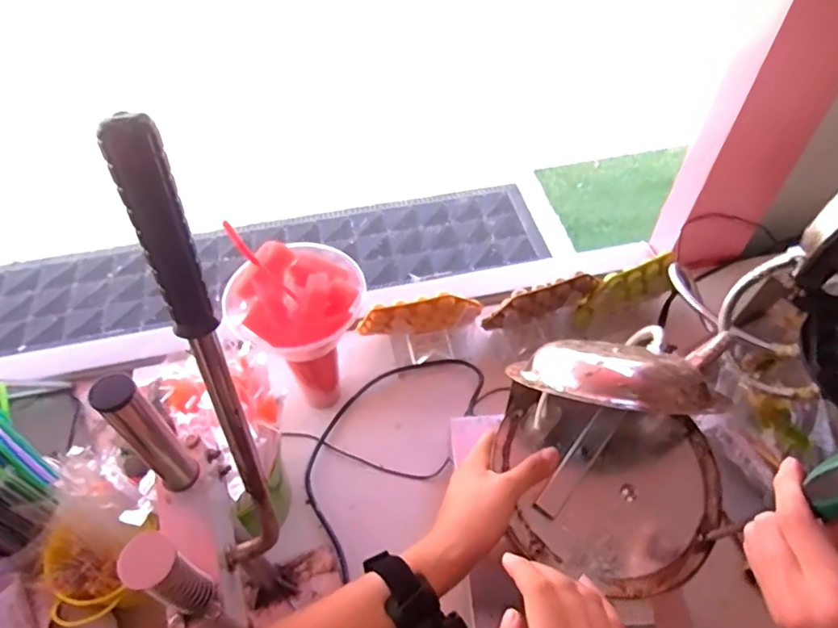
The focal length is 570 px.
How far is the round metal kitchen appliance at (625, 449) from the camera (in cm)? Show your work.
Edge pixels: (634, 335), (634, 599)
Physical size ≈ 22.1 cm
Apparent size = 599 − 335 = 264 px
Depth = focal length × physical size / apparent size = 570 × 22.1 / 264 = 47.7 cm
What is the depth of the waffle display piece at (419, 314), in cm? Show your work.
Edge pixels: (356, 329), (482, 305)
Physical size ≈ 17.9 cm
Apparent size = √((482 − 356)² + (329 − 305)²) = 128 px
Depth = focal length × physical size / apparent size = 570 × 17.9 / 128 = 79.7 cm
